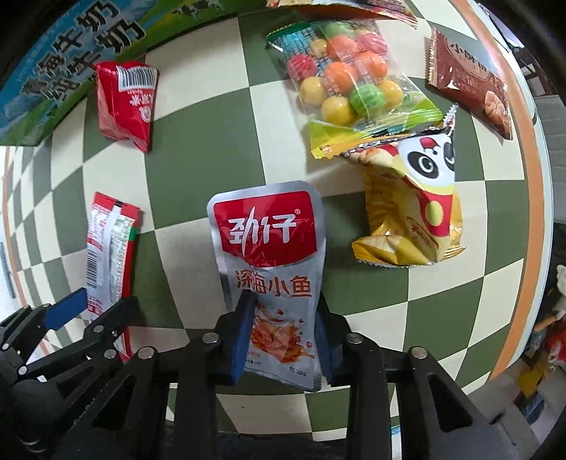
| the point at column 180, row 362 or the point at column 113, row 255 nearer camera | The point at column 180, row 362. |
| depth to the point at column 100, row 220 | 12.1 centimeters. |
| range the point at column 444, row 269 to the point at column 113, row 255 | 23.7 centimeters. |
